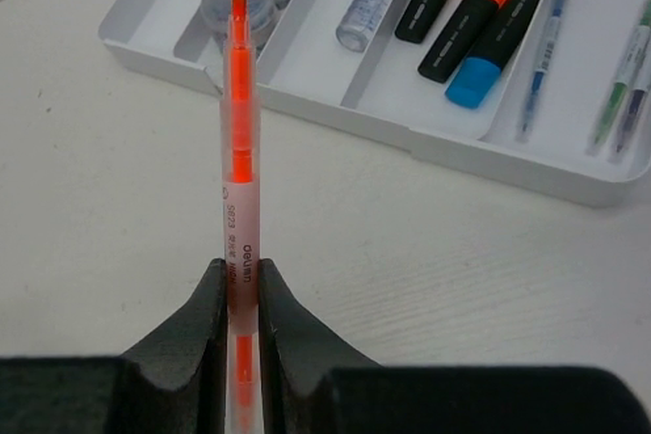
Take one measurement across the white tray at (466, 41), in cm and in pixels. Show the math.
Real span ≈ 25.8 cm
Opposite edges: (269, 41), (625, 41)
Span in the image = 625 - 269 = 356 px
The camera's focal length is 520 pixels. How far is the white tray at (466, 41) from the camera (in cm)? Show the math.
Distance = focal length × real span / span in the image = 520 × 25.8 / 356 = 37.7 cm
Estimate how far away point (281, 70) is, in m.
0.440
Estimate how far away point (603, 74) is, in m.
0.354
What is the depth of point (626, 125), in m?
0.335
